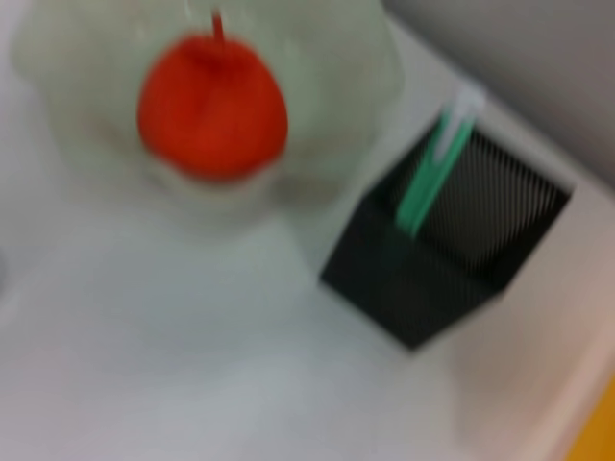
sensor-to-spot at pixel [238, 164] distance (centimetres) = 31.5
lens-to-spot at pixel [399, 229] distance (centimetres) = 25.4
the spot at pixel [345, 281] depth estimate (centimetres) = 32.0
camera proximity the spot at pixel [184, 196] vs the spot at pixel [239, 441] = spot at pixel [239, 441]
